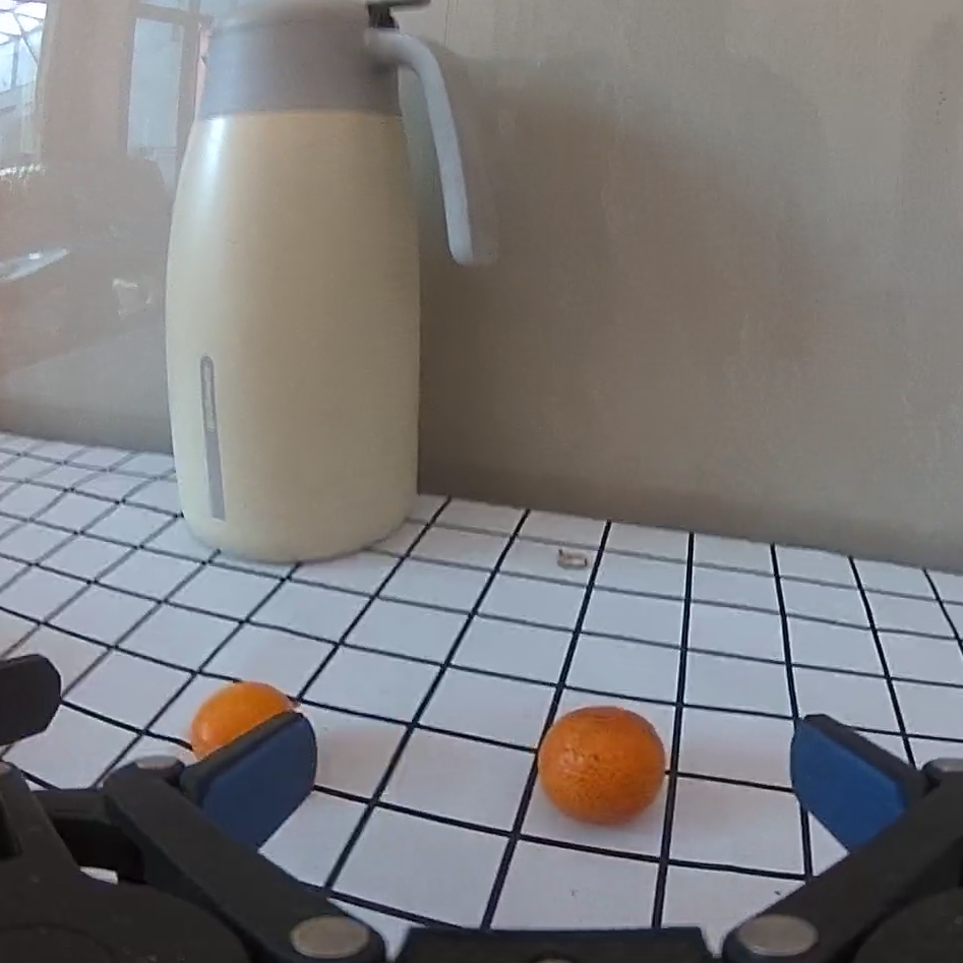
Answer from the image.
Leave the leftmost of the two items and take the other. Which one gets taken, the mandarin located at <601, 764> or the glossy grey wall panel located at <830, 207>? the glossy grey wall panel
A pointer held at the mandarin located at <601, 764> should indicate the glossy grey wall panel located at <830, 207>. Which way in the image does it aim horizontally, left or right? right
